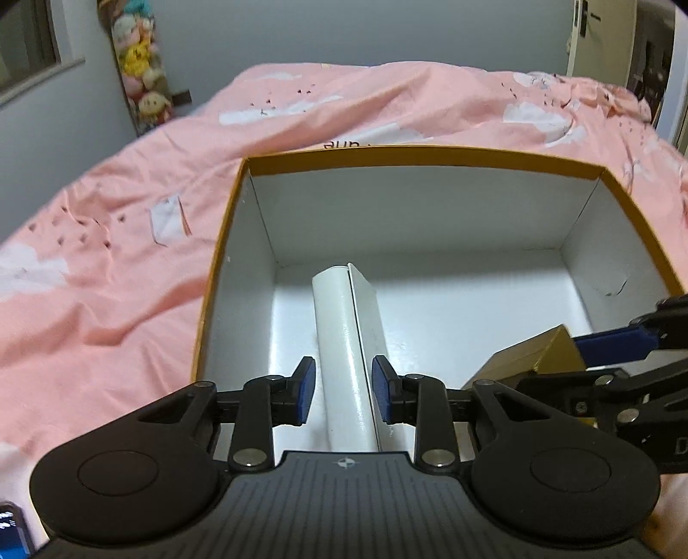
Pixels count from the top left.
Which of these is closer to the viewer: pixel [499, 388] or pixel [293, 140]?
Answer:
Pixel [499, 388].
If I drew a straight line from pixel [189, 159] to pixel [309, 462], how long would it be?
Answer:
Approx. 0.465 meters.
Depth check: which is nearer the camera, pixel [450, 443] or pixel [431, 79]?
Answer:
Pixel [450, 443].
